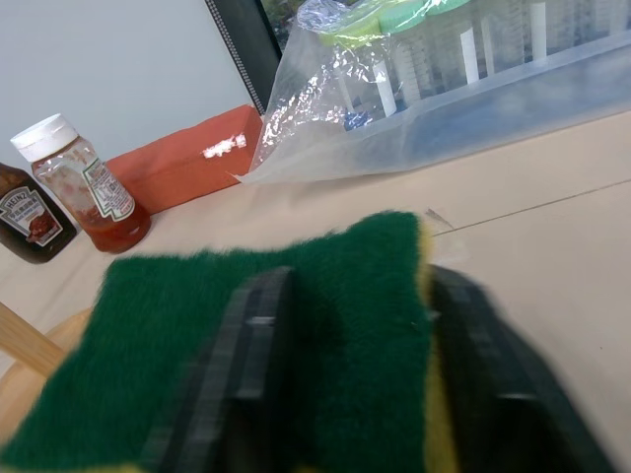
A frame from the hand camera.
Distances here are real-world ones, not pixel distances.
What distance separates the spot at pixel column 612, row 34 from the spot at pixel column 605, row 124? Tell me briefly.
Close to 2.3 inches.

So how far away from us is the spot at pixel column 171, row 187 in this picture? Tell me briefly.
Maybe 16.8 inches.

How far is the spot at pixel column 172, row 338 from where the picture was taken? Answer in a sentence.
It's about 3.9 inches away.

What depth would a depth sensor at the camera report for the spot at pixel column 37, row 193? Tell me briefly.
17.5 inches or so.

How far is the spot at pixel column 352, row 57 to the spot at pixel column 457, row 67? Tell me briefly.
~3.1 inches

